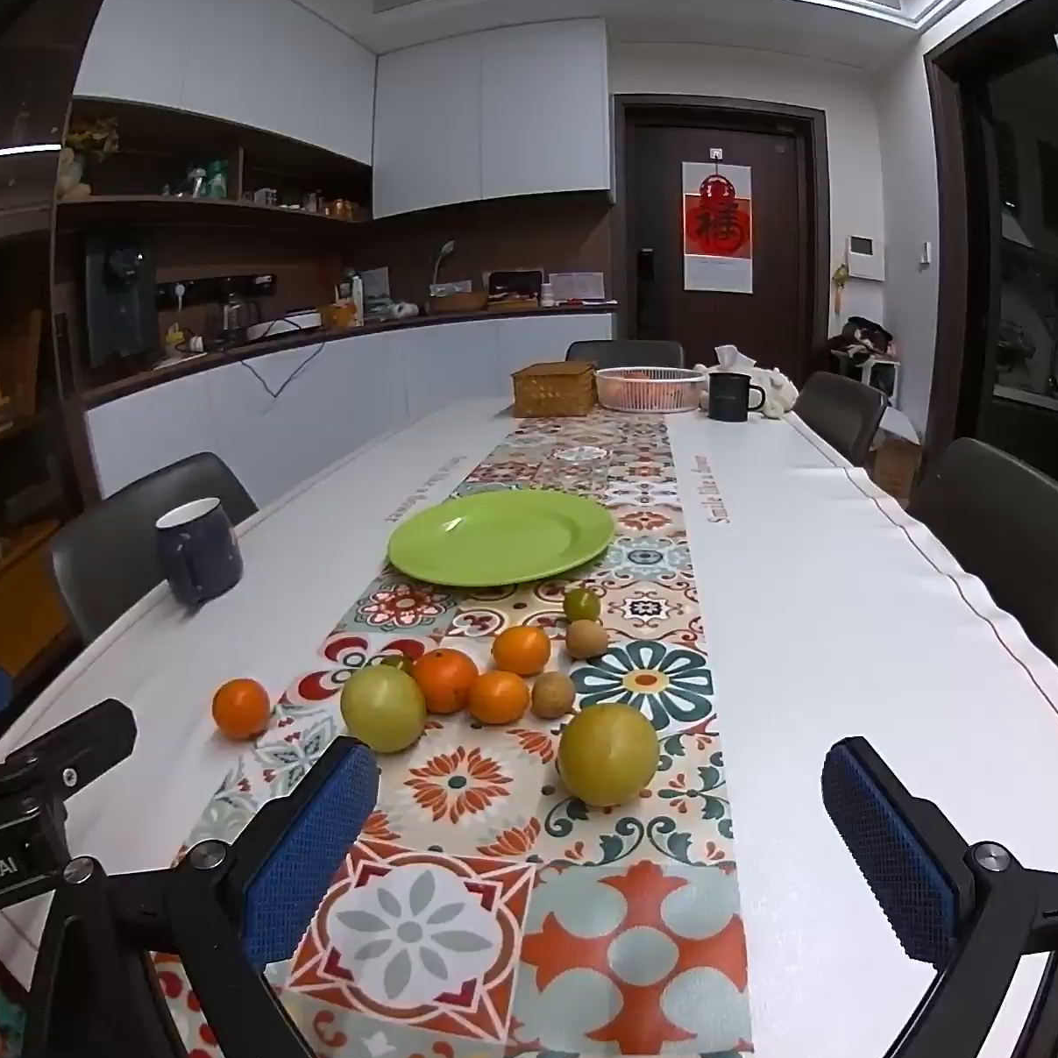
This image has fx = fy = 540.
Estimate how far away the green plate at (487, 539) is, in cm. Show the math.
True size ≈ 21.7 cm
Edges: (389, 551), (613, 523)
Size in the image = √((613 - 389)² + (551 - 523)²) = 226 px
Distance from the camera = focal length · true size / size in the image = 540 · 21.7 / 226 = 51.8 cm
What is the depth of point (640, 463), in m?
0.783
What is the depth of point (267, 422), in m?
1.258
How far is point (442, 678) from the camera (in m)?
0.305
